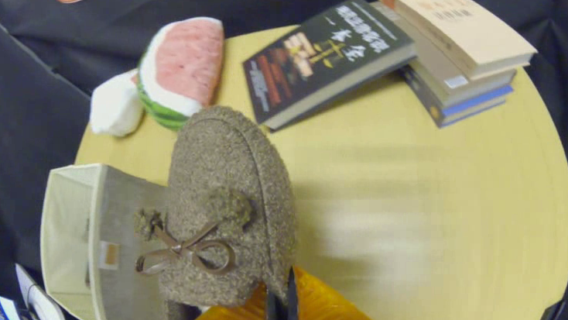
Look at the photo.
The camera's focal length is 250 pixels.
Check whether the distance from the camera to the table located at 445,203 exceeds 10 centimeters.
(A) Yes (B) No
A
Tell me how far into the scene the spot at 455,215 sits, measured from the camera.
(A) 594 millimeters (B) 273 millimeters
B
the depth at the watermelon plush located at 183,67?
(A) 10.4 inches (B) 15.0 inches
B
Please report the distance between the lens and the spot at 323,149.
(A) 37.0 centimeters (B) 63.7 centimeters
A
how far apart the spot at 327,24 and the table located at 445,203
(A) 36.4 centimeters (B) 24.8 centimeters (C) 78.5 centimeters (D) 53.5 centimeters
A
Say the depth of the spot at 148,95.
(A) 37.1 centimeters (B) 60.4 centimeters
A
